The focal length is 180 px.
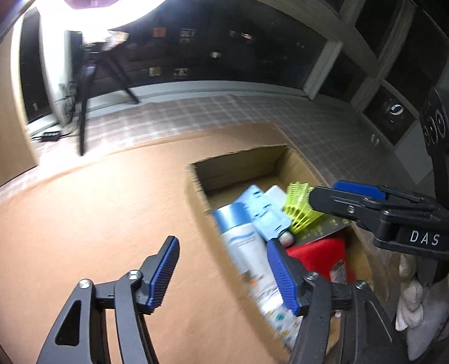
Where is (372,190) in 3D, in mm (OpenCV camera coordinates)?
(151, 5, 136)

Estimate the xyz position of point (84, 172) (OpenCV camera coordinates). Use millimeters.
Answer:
(-223, -19, 222)

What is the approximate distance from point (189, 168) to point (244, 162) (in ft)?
0.29

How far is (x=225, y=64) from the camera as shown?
45.3cm

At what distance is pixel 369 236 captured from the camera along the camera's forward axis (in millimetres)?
292

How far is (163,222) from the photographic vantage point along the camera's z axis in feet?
0.70

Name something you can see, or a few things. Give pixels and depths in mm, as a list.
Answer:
- shuttlecock (299, 208): 199 mm

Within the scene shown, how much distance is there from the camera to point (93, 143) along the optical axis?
0.871 ft

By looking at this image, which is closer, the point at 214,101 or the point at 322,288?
the point at 322,288

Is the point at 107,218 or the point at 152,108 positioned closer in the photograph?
the point at 107,218

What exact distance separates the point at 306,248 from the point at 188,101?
408mm

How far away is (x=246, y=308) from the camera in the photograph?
151 millimetres

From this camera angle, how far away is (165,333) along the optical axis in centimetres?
13.2

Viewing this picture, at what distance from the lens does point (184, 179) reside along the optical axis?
0.26 metres

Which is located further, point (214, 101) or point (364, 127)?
point (364, 127)

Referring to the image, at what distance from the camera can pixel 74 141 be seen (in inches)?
10.06

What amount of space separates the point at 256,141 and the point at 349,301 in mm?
336

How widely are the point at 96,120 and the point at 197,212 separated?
31.6cm
